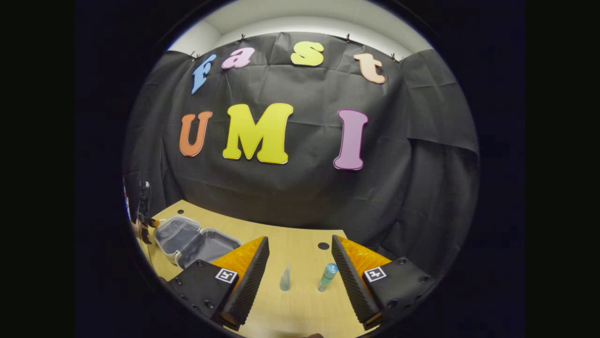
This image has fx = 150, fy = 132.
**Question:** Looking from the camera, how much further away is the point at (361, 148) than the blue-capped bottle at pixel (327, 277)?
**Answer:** 36.1 centimeters

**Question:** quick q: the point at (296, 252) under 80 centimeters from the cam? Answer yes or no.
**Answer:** Yes

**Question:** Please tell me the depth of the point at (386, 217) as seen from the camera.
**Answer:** 82.5 centimeters

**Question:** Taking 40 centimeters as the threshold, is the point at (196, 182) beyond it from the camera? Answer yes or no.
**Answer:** Yes

